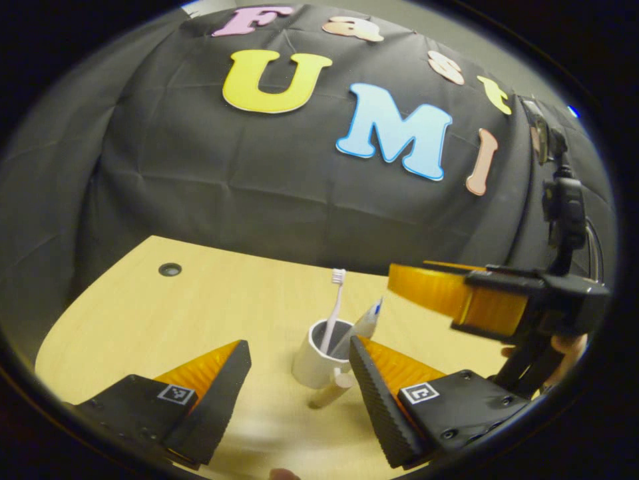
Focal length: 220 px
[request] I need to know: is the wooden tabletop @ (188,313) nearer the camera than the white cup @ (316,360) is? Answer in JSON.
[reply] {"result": false}
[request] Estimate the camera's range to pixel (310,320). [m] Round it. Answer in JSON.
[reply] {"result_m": 0.41}
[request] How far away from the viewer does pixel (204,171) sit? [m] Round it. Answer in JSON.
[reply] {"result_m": 0.59}
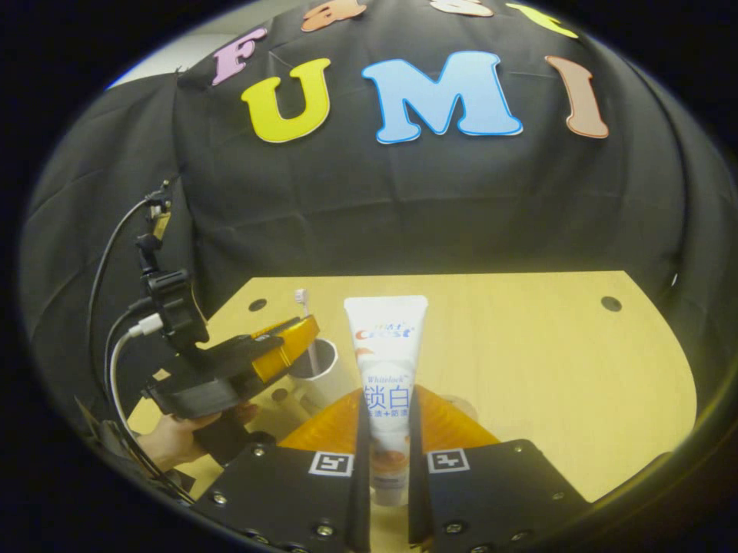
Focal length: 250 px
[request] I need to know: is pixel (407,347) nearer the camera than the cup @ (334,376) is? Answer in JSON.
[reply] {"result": true}
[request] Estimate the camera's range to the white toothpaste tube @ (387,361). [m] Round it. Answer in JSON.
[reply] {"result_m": 0.11}
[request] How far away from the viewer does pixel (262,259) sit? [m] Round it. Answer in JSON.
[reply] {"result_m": 0.82}
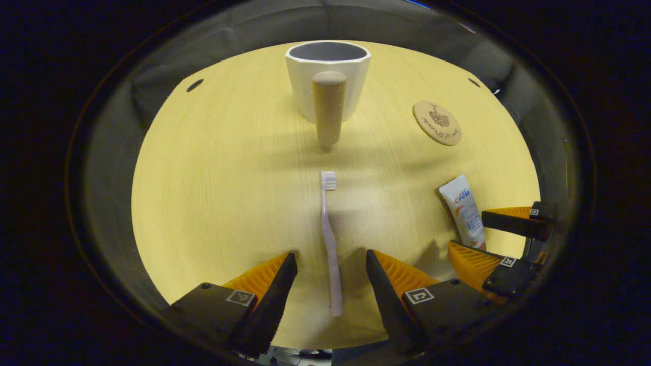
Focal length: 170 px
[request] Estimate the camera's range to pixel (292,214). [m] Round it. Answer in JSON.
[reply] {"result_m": 0.17}
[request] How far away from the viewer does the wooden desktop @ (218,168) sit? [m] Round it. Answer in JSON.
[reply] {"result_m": 0.18}
